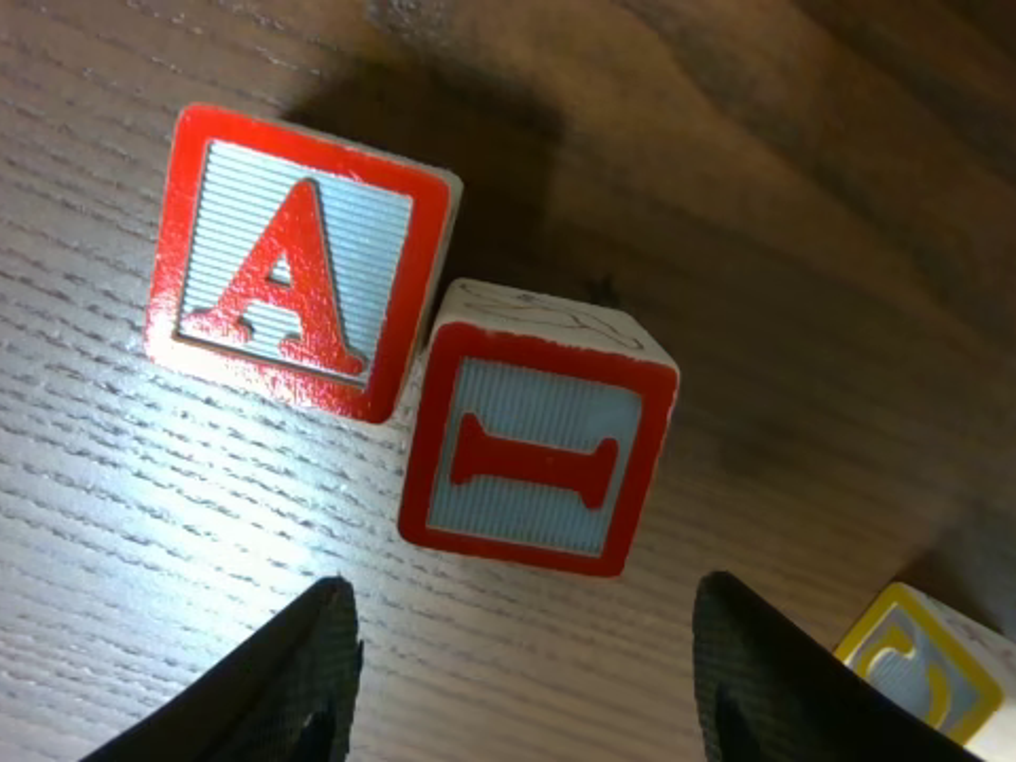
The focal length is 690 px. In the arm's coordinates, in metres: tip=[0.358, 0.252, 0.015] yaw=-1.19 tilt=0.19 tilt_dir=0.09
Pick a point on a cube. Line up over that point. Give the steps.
Cube: pixel (934, 659)
Spot straight below the gripper: (507, 540)
Error right in the picture ≈ 0.069 m
Error up in the picture ≈ -0.014 m
Picture right, in the arm's axes = (cos(yaw), sin(yaw)) = (cos(-1.19), sin(-1.19)) = (0.372, -0.928)
Picture up, in the arm's axes = (-sin(yaw), cos(yaw)) = (0.928, 0.372)
Move = error right × picture right + error up × picture up = 0.069 × (0.372, -0.928) + (-0.014) × (0.928, 0.372) = (0.013, -0.069) m
Target = tip + move = (0.358, 0.252) + (0.013, -0.069) = (0.371, 0.183) m
Length of the move = √(0.013² + (-0.069)²) = 0.070 m
Lined up before moving (within 0.02 m)? 0.070 ≥ 0.02, so no
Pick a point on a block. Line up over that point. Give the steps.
Block: pixel (303, 214)
Spot straight below the gripper: (507, 540)
Error right in the picture ≈ -0.023 m
Error up in the picture ≈ 0.056 m
Picture right, in the arm's axes = (cos(yaw), sin(yaw)) = (cos(-1.19), sin(-1.19)) = (0.372, -0.928)
Picture up, in the arm's axes = (-sin(yaw), cos(yaw)) = (0.928, 0.372)
Move = error right × picture right + error up × picture up = -0.023 × (0.372, -0.928) + 0.056 × (0.928, 0.372) = (0.043, 0.042) m
Target = tip + move = (0.358, 0.252) + (0.043, 0.042) = (0.401, 0.294) m
Length of the move = √(0.043² + 0.042²) = 0.060 m
Lined up before moving (within 0.02 m)? 0.060 ≥ 0.02, so no
